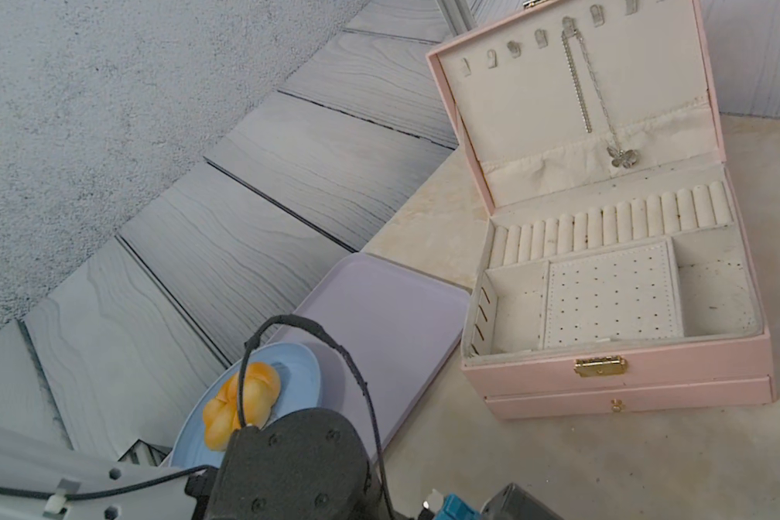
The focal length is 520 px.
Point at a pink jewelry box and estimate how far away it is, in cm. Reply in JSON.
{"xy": [677, 376], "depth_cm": 37.4}
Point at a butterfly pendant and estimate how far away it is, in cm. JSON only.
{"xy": [624, 159], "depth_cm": 48.0}
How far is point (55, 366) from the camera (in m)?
0.646
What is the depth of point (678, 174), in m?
0.457
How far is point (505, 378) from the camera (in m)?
0.419
